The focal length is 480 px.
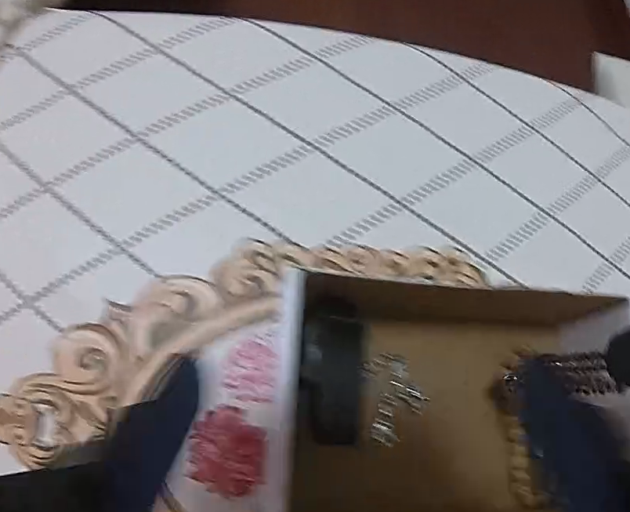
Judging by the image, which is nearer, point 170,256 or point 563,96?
point 170,256

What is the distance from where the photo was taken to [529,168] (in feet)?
0.992

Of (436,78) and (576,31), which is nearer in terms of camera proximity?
(436,78)

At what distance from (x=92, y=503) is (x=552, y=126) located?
0.355 meters

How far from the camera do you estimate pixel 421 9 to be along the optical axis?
91.6 centimetres

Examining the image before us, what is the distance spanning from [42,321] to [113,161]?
99mm

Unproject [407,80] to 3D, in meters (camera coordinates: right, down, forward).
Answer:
(0.062, -0.118, 0.305)

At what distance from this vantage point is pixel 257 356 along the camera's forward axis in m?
0.244

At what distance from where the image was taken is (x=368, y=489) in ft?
0.762

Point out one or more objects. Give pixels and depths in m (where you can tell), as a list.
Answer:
- silver chain [394,404]
- open cardboard box [432,487]: 0.237 m
- black band [332,384]

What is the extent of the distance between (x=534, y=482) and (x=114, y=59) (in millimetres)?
369

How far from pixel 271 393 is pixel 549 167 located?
238mm

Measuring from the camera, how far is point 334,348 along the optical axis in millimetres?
201

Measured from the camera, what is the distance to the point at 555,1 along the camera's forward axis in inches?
39.78

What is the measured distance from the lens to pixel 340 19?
87.2 centimetres

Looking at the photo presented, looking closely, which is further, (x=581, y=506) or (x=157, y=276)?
(x=157, y=276)

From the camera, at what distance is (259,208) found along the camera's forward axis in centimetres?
26.6

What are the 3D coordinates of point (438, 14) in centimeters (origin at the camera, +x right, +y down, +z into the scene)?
(25.9, -51.9, 91.9)
